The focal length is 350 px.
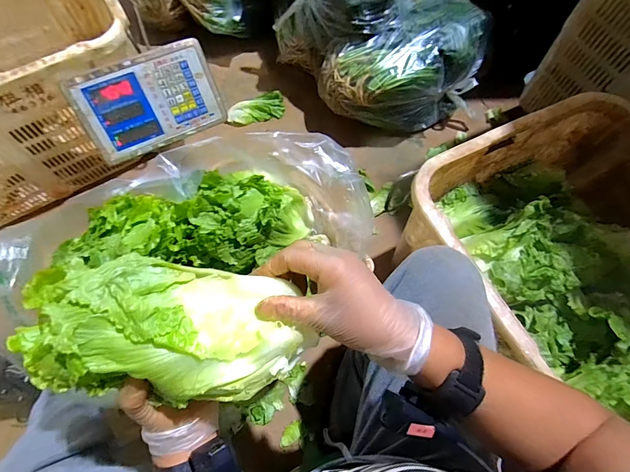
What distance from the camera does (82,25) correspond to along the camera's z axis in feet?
3.181

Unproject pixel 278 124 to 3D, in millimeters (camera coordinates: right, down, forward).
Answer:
(-112, -343, 1073)

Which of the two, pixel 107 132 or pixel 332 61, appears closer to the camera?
pixel 107 132

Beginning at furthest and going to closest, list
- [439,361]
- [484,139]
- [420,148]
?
[420,148] > [484,139] > [439,361]

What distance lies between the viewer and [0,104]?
2.116 feet

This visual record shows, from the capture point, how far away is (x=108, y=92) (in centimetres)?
59.3

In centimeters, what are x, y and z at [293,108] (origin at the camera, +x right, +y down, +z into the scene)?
(-6.8, -38.5, 106.3)

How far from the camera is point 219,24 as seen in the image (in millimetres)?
1056

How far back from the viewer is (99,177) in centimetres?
91.8

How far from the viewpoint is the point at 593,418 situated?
0.976ft

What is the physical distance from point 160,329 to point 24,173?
31.81 inches

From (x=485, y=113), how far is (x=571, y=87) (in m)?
0.329

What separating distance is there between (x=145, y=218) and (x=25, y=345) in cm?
29.6

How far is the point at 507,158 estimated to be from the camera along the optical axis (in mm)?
715

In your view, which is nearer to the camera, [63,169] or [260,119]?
[63,169]

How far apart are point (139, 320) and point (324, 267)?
13.9 centimetres

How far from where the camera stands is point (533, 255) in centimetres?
59.5

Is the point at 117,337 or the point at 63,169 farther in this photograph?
the point at 63,169

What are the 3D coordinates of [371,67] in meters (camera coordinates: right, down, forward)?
(0.139, -0.414, 0.866)

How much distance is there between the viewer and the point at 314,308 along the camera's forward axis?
0.276 metres

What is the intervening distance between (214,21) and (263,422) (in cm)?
110.4

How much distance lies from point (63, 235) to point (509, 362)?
0.583m

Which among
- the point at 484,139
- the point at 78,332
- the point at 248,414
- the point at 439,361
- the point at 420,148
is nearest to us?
the point at 78,332
